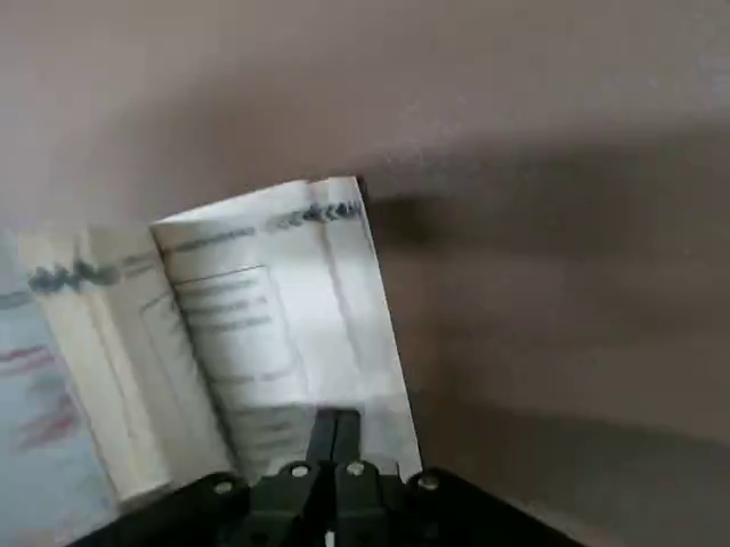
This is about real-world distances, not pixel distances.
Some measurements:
**Estimate the distance that separates pixel [476, 63] and pixel [232, 369].**
Approx. 4.9 inches

**Estimate, in the real 3D scene, the distance from pixel [487, 184] to pixel [524, 343].**
Approx. 1.8 inches

**What is the distance between the camera and pixel [675, 163]?**
Approx. 3.7 inches

**is pixel [476, 63] further away than 9 inches from cam
Answer yes or no.**
No

**Can you tell if pixel [524, 343] is more than 3 inches away from the camera? Answer yes or no.**
Yes

**does pixel [232, 369] sit closer to the lens than pixel [78, 270] does
Answer yes or no.**
No

**Assess if pixel [487, 184] is at a larger distance from the camera than pixel [226, 155]. Answer yes or no.**
No

**Tell me the distance between pixel [675, 163] and pixel [78, 270].**
Approx. 6.4 inches

